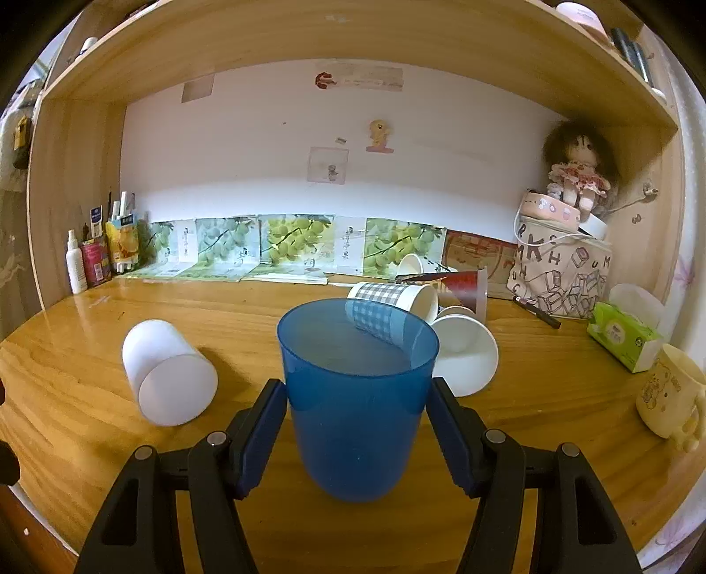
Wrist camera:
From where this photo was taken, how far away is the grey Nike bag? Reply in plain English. I don't see any grey Nike bag in this image.
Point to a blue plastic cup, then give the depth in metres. column 355, row 398, 0.086m
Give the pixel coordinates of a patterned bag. column 558, row 278
